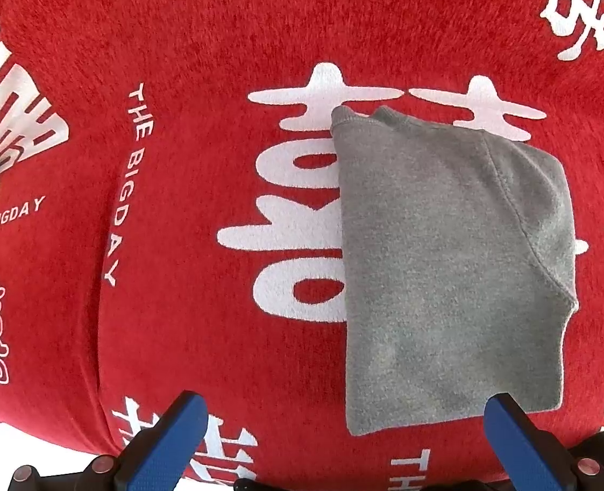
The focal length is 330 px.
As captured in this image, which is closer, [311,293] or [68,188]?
[311,293]

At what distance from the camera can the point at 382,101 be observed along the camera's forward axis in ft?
1.20

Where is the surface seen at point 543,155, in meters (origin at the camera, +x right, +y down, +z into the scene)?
(0.241, -0.104, 0.266)

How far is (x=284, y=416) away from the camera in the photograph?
29.1cm

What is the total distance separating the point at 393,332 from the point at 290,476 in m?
0.20

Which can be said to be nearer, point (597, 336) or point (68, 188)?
point (597, 336)

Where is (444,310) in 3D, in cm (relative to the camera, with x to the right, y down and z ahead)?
(11.2, 5.0, 24.0)

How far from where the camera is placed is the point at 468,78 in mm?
354

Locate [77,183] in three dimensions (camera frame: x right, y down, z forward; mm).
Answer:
(-352, -110, 428)

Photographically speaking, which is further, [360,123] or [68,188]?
[68,188]

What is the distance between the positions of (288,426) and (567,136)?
50.0cm

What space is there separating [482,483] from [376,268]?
27.8cm

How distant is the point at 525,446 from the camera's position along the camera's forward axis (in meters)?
0.07

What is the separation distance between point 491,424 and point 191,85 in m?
0.46

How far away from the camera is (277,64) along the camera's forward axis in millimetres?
368

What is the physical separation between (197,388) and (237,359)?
0.192 ft

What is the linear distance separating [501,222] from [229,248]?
26.1cm

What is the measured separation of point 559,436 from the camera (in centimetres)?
23.8

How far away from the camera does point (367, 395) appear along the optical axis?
9.30 inches

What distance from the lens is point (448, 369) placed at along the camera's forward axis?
0.773ft

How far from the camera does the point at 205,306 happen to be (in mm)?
327
